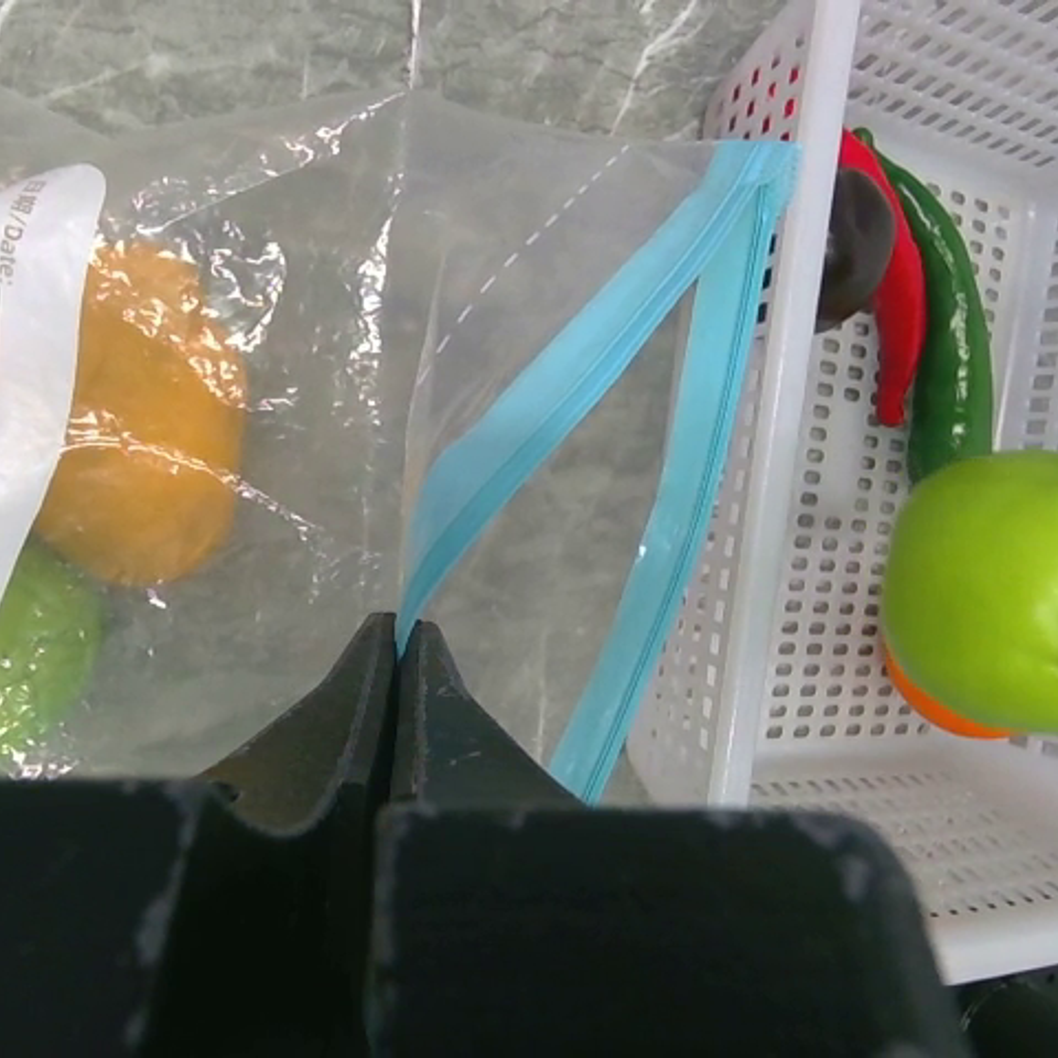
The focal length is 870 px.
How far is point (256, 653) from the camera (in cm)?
29.7
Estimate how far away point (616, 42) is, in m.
0.319
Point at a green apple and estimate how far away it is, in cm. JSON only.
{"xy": [1015, 605], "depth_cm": 20.7}
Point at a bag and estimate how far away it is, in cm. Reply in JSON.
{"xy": [104, 435], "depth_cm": 26.2}
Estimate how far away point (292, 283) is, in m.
0.287
